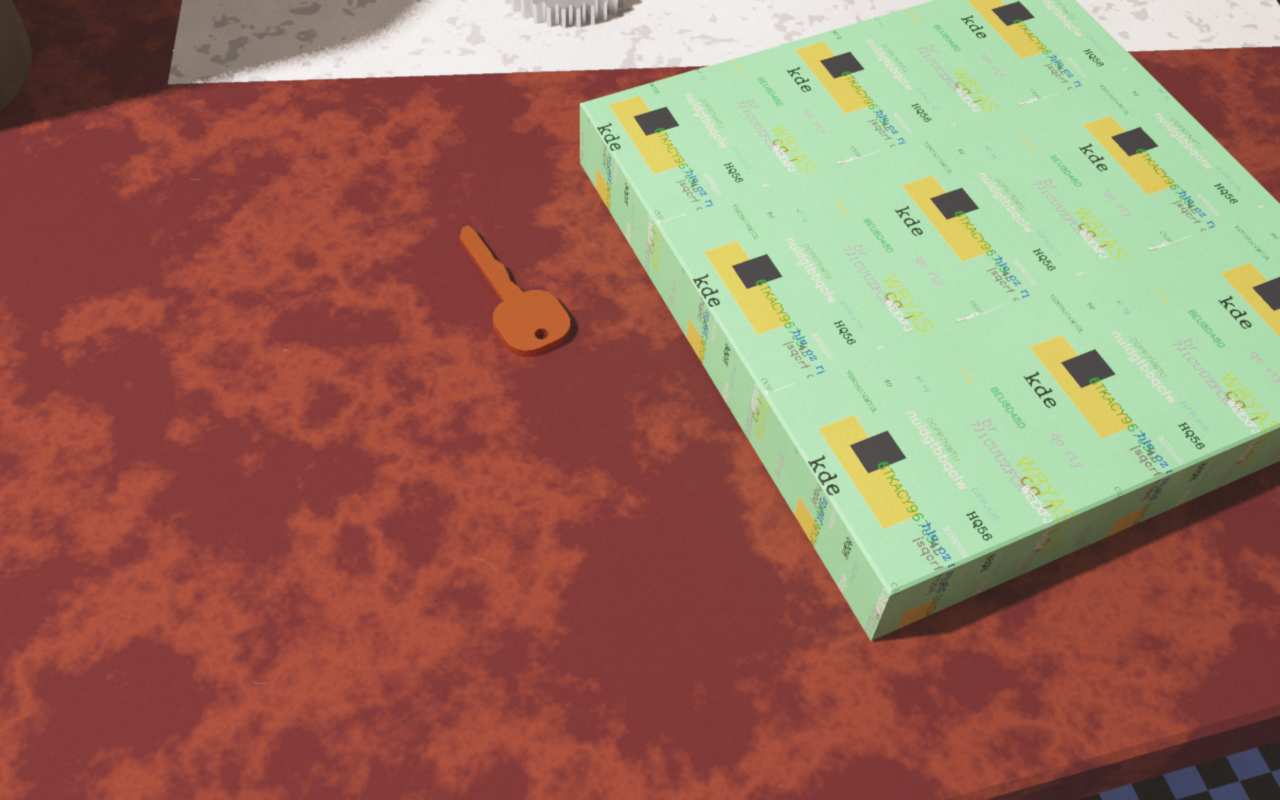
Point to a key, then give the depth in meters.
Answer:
[518, 306], 0.375 meters

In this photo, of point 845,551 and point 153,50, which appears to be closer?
point 845,551

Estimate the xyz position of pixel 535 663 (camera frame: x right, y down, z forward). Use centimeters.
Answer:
(-2.5, 6.3, 31.6)

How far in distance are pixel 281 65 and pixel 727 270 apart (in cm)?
18.0

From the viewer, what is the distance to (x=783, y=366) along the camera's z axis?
1.104 ft

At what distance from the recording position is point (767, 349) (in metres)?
0.340

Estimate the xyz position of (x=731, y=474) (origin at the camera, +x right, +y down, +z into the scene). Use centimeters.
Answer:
(2.4, 2.0, 34.8)

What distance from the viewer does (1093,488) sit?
0.318 m

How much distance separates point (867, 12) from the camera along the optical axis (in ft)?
1.509

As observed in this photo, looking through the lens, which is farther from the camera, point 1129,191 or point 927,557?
point 1129,191

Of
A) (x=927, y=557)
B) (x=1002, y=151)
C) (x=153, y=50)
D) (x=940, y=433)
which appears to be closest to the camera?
(x=927, y=557)

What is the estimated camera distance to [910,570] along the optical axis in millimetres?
304

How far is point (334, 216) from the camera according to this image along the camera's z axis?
0.397 m

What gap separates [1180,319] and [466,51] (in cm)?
24.2

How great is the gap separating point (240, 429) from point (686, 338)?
12.5 centimetres

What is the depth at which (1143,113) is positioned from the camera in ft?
1.299

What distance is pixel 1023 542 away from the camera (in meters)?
0.313

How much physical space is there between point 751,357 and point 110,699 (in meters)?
0.176
